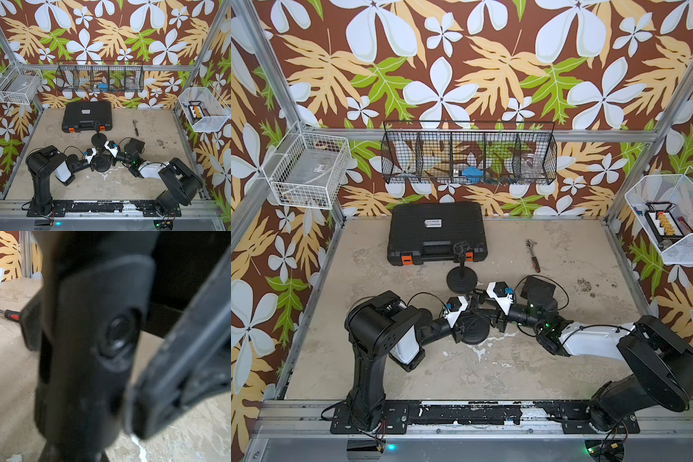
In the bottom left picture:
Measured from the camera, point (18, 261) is 67.6 cm away.
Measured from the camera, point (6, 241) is 59.2 cm away.
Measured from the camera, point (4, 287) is 52.2 cm away.
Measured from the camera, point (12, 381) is 22.2 cm away.
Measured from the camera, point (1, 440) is 16.1 cm away.
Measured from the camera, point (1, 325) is 33.1 cm away.
